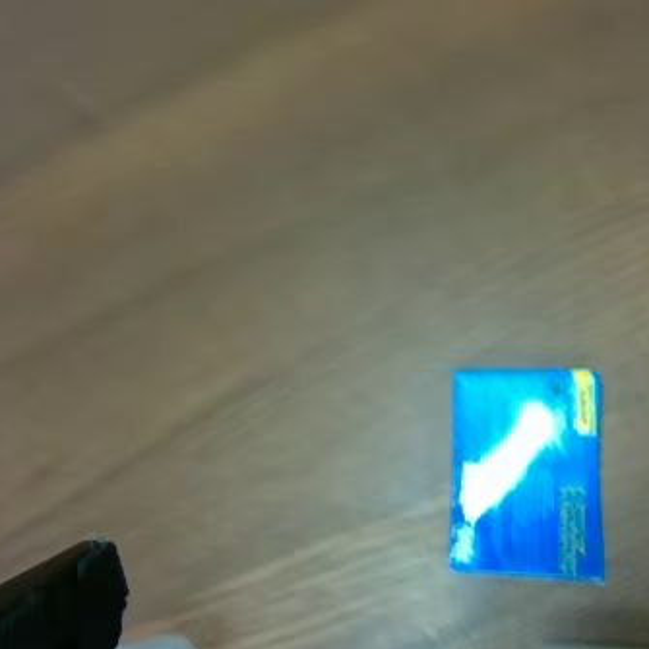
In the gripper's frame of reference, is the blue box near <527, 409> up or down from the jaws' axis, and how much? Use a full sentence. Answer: The up/down move of the end effector in its own frame that lines it up with the blue box near <527, 409> is 111 mm down.
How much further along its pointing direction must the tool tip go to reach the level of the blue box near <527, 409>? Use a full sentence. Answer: Along where the gripper points, the separation between its tips and the blue box near <527, 409> is 240 mm.
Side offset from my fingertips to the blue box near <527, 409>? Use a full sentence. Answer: The lateral shift required before the jaws line up with the blue box near <527, 409> is 64 mm to the right.
